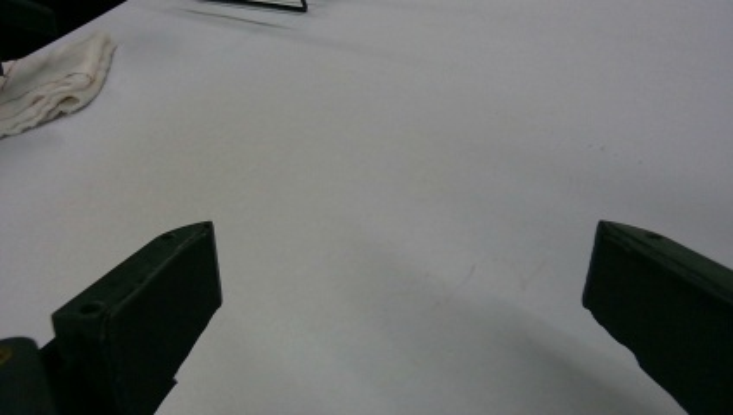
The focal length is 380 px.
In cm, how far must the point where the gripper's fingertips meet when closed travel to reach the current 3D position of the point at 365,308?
4.6

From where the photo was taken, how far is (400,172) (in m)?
0.185

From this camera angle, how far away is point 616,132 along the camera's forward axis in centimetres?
16.7

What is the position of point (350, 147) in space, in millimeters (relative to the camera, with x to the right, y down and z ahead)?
(-8, -33, 206)

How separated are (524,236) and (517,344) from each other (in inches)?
1.72

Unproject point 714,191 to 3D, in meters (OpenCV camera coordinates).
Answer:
(0.131, -0.007, 0.139)

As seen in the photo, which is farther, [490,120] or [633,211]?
[490,120]

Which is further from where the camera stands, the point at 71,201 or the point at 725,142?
the point at 71,201

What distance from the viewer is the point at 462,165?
0.178 metres

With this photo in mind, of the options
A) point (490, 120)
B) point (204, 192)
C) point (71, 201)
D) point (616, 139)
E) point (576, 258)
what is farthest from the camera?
point (71, 201)

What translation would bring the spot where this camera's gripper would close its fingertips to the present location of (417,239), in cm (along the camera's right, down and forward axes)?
(1.3, 0.5, 4.7)

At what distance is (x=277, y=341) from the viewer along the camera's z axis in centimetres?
14.6

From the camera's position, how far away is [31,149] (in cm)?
30.6

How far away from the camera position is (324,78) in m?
0.257

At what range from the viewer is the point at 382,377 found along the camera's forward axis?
0.128 metres

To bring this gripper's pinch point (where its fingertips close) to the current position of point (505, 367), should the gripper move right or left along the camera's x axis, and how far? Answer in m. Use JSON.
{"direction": "right", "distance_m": 0.036}

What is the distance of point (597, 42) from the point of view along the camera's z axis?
209 millimetres

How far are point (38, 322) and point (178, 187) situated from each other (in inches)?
3.68

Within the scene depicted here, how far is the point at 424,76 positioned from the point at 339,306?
152 millimetres

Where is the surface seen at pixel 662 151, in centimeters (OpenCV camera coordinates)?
(12.4, -2.4, 15.5)

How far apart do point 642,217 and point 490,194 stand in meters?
0.056

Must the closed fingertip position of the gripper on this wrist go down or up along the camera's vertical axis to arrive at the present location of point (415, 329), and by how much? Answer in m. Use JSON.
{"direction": "down", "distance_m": 0.035}

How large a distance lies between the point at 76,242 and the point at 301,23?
239 mm

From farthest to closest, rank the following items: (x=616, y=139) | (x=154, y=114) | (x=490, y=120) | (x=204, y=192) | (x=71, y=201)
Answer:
(x=154, y=114), (x=71, y=201), (x=204, y=192), (x=490, y=120), (x=616, y=139)

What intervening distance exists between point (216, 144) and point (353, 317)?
0.157 metres

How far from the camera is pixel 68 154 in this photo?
0.284 m
